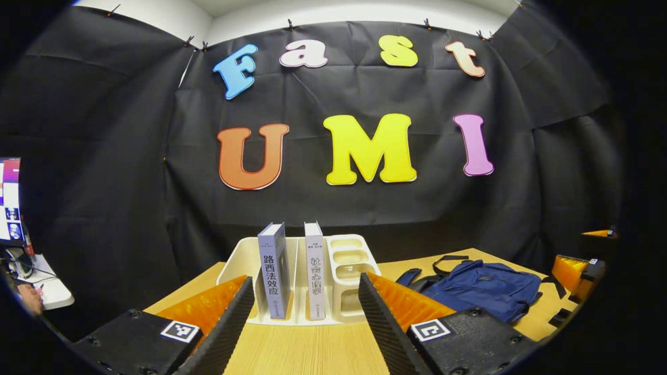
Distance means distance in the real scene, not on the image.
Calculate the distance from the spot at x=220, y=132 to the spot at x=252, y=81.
Looks like 11.7 inches.
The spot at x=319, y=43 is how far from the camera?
It's roughly 31.0 inches from the lens.
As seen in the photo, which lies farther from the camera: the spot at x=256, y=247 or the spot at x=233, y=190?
The spot at x=233, y=190, it's more distant.
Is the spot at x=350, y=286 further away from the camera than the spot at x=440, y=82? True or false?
false
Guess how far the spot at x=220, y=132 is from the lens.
Maybe 29.6 inches.
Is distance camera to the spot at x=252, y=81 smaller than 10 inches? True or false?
false
